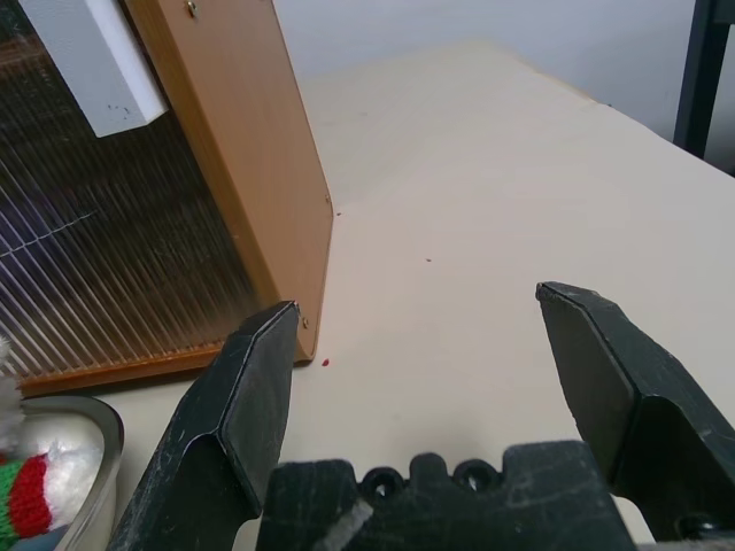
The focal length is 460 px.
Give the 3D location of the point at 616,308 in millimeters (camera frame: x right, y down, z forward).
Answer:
(47, 6, 82)

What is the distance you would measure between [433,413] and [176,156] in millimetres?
135

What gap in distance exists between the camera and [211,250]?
18.9 cm

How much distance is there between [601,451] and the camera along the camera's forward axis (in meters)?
0.07

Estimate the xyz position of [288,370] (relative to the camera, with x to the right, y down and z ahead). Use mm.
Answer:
(-17, 21, 98)

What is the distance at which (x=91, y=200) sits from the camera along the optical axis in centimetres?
17.7

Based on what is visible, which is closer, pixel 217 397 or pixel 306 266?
pixel 217 397

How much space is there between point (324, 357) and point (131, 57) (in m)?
0.14

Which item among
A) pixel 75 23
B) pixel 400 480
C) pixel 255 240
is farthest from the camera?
pixel 255 240

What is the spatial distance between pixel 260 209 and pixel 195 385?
12.7 cm

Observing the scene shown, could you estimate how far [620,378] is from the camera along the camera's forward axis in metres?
0.07

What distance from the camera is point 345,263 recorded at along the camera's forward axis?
269mm

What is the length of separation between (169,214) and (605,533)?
175mm

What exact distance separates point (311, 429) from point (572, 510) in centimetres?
12.9

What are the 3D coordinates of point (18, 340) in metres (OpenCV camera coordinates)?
(-0.174, 0.033, 0.220)

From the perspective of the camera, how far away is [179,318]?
0.694 feet

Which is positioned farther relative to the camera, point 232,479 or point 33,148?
point 33,148

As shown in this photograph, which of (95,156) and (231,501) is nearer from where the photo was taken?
(231,501)

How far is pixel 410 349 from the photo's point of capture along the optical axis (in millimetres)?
199

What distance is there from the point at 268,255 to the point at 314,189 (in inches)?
4.64

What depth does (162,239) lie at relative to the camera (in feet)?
0.61

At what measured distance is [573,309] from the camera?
0.09 m

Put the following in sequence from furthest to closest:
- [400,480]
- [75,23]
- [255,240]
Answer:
1. [255,240]
2. [75,23]
3. [400,480]
